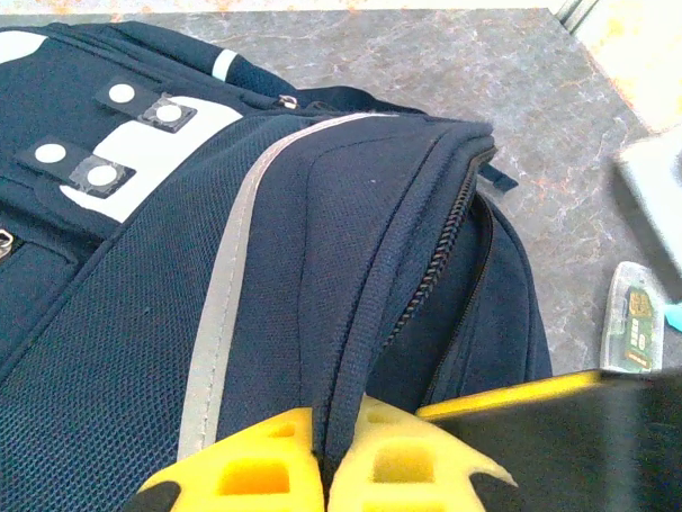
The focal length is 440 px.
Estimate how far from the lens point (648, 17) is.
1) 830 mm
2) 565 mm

2)

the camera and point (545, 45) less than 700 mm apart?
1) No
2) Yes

2)

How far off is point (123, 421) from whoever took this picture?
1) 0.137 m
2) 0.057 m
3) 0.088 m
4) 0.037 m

1)

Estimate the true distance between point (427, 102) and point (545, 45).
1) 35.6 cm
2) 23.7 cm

2)

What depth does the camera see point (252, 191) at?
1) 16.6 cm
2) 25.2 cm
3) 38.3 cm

1)

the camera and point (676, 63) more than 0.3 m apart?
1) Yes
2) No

1)

